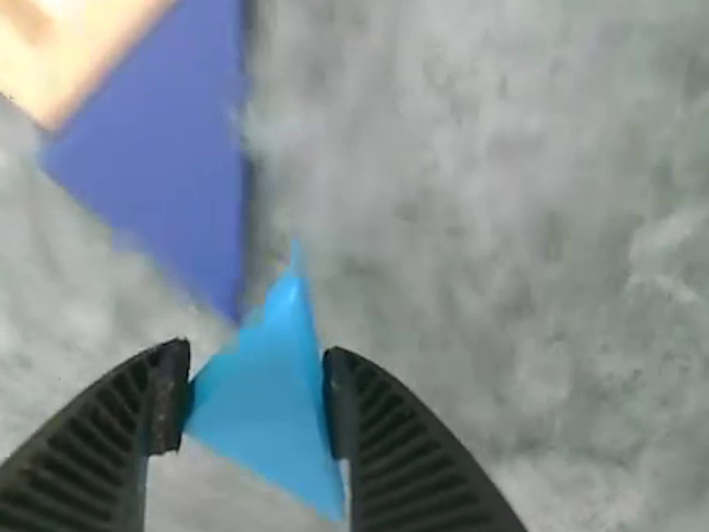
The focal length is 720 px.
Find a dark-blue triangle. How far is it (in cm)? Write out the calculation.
Pixel: (171, 165)
Edge pixels: (61, 126), (240, 127)
Size in pixels = sqrt((240 - 61)^2 + (127 - 126)^2) = 179 px
Actual size ≈ 3.0 cm
Depth = focal length * actual size / size in pixels = 720 * 3.0 / 179 = 12.1 cm
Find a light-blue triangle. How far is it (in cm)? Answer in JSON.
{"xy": [267, 398], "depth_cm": 11.6}
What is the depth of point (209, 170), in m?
0.125
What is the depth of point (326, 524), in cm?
16.7
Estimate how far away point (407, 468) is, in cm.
9.7
